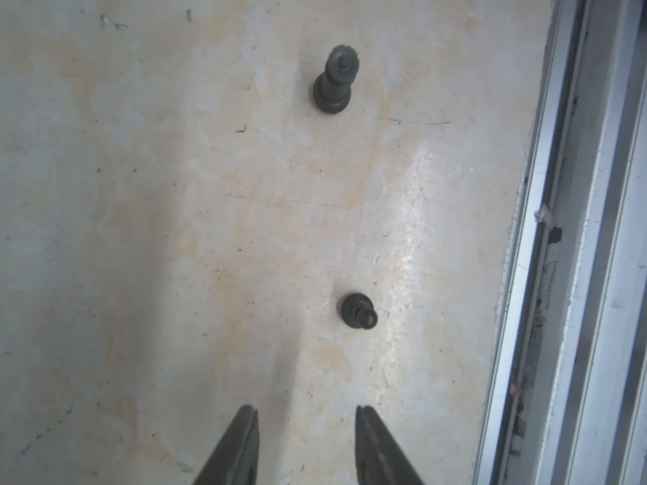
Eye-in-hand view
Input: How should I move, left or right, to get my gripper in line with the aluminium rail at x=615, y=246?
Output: My answer: right.
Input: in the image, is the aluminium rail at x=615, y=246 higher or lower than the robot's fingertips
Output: The aluminium rail at x=615, y=246 is higher in the image.
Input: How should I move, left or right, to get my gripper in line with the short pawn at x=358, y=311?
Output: My answer: right.
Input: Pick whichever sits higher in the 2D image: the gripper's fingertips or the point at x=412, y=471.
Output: The gripper's fingertips are higher in the 2D image.
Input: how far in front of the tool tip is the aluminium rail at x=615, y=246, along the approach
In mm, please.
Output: The aluminium rail at x=615, y=246 is 65 mm ahead.
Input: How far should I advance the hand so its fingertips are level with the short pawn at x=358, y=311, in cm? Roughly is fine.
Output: Around 3 cm forward.
